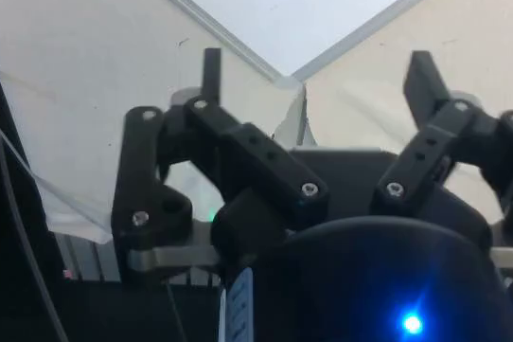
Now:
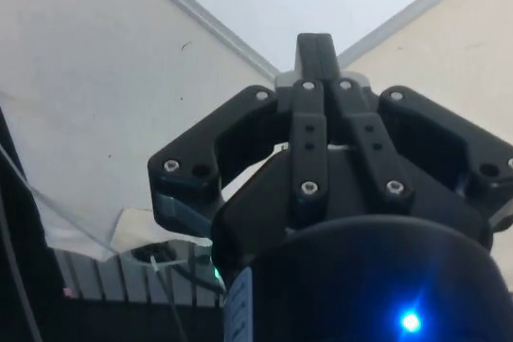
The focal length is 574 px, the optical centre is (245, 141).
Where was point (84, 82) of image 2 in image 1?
[87, 76]
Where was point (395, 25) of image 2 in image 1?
[377, 23]
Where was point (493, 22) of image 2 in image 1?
[467, 21]
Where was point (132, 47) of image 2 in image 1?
[132, 43]
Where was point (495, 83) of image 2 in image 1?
[469, 76]
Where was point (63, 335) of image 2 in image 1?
[64, 315]
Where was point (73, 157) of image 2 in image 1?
[75, 146]
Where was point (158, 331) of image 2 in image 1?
[154, 310]
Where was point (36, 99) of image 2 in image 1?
[41, 92]
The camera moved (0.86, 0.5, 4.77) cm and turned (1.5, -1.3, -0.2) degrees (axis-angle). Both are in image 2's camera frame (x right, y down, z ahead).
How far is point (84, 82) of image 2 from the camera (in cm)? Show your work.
Same point in image 1: (87, 76)
Lens distortion: small
With the camera's turn undone = (87, 76) rotated by (-1.5, 1.3, 0.2) degrees = (102, 91)
Parallax in x = 102 - 84 = 18 px
Pixels from centre = 102 - 245 = -143 px
Depth = (focal length × move right - pixels from centre × move ahead) / parallax = (574 × 0.86 - (-143) × 4.77) / 18 = (493.64 - (-682.11)) / 18 = 1175.75 / 18 = 65.3 cm
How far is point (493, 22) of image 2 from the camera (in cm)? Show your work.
Same point in image 1: (467, 21)
Lens distortion: small
With the camera's turn undone = (467, 21) rotated by (-1.5, 1.3, 0.2) degrees = (481, 36)
Parallax in y = 36 - 22 = 14 px
Pixels from centre = 36 - 141 = -105 px
Depth = (focal length × move down - pixels from centre × move ahead) / parallax = (574 × 0.5 - (-105) × 4.77) / 14 = (287 - (-500.85)) / 14 = 787.85 / 14 = 56.3 cm
